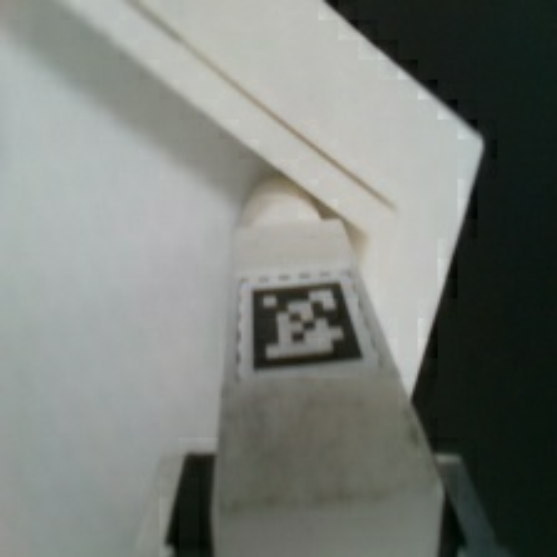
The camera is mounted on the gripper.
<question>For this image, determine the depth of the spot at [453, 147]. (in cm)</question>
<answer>11.3 cm</answer>
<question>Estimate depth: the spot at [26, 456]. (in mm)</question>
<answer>141 mm</answer>
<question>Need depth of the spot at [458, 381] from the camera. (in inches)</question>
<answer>6.2 in</answer>
